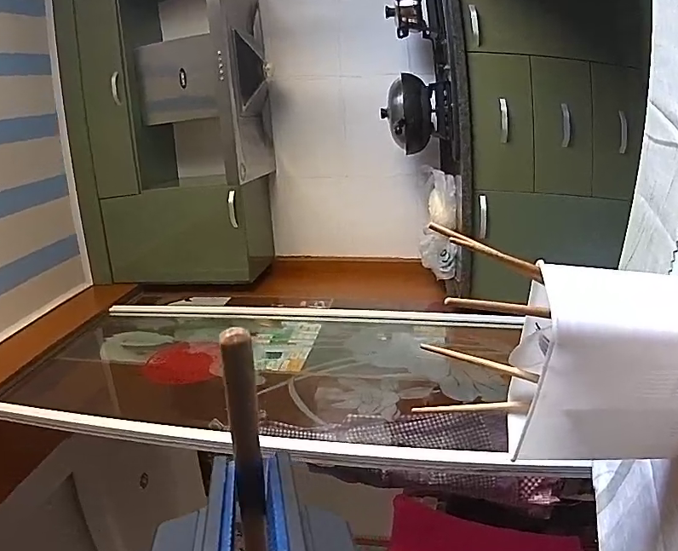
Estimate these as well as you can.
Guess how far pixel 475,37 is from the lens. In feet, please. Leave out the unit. 5.2
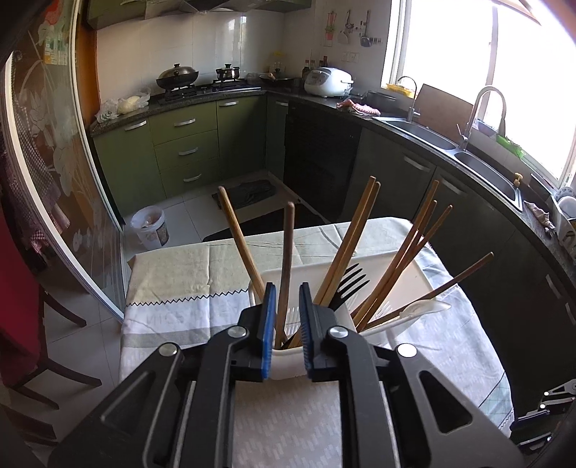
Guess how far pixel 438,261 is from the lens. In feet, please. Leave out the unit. 1.3
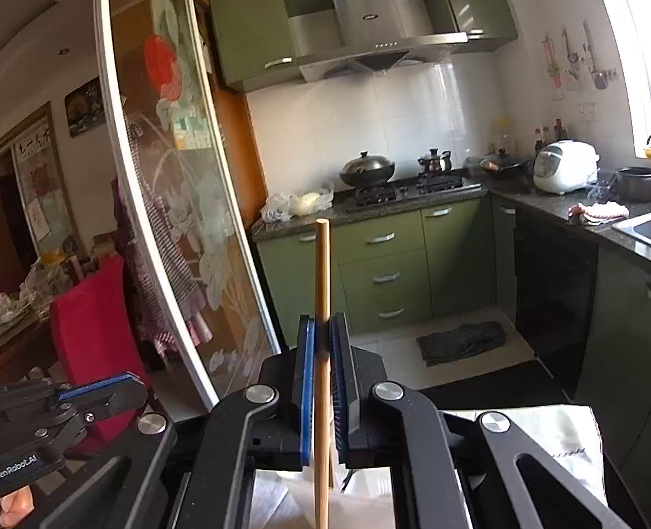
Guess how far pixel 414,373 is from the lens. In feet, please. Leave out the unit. 5.4
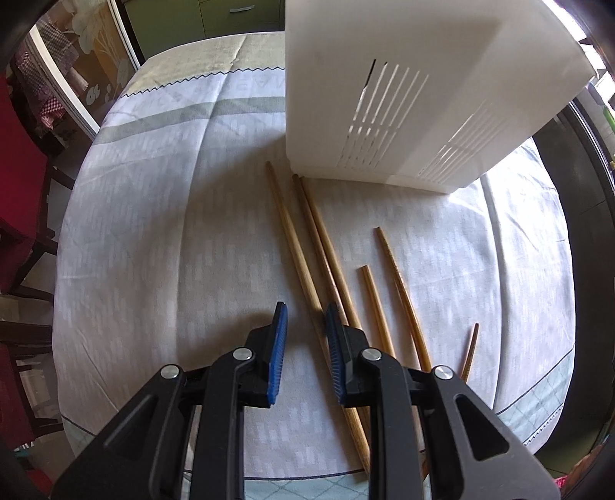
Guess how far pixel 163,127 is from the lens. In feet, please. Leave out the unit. 0.5
